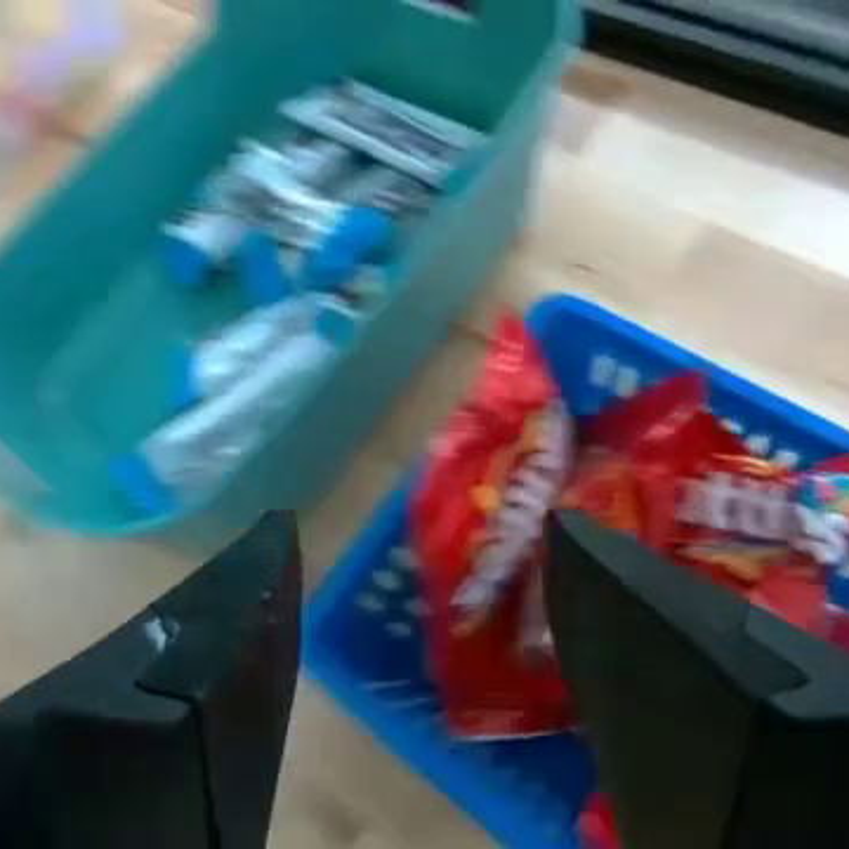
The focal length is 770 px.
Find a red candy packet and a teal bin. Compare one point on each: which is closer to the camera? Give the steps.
Red candy packet: pixel (501, 449), depth ≈ 17.6 cm
Teal bin: pixel (20, 345), depth ≈ 26.9 cm
Comparison: 17.6 < 26.9
Answer: red candy packet
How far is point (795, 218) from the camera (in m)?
0.254
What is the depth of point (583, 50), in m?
0.302
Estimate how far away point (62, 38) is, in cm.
32.8
